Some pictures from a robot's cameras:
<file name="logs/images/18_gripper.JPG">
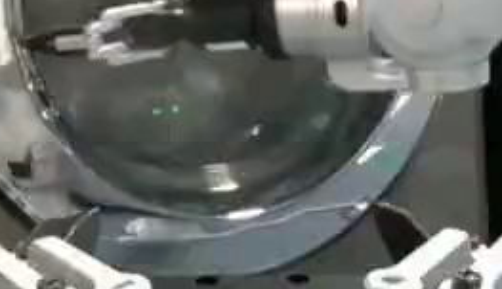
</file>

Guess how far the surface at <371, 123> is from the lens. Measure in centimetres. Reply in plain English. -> It's about 67.6 cm away.
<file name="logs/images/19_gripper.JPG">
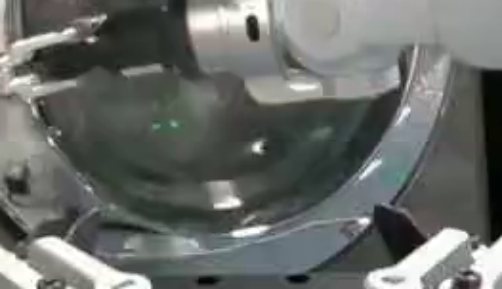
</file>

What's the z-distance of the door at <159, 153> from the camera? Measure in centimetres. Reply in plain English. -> It's roughly 62.6 cm from the lens.
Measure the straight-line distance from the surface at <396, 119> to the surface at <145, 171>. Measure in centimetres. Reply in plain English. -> Straight line: 26.9 cm.
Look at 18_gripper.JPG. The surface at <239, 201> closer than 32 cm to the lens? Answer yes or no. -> no
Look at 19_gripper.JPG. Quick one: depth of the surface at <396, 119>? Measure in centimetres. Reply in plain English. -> Somewhere near 68.2 cm.
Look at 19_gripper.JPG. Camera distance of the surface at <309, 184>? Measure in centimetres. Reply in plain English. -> 66.5 cm, roughly.
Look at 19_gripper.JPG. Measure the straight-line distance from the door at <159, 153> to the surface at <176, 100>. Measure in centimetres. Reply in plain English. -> Straight line: 5.5 cm.
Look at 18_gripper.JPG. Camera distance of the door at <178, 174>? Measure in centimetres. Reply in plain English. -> Depth: 63.1 cm.
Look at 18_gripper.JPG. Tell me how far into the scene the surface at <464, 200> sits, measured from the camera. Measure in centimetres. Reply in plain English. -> Looks like 83.0 cm.
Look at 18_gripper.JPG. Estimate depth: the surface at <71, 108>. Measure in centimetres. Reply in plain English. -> Estimated at 57.9 cm.
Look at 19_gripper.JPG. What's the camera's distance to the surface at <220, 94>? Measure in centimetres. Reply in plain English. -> That's 64.0 cm.
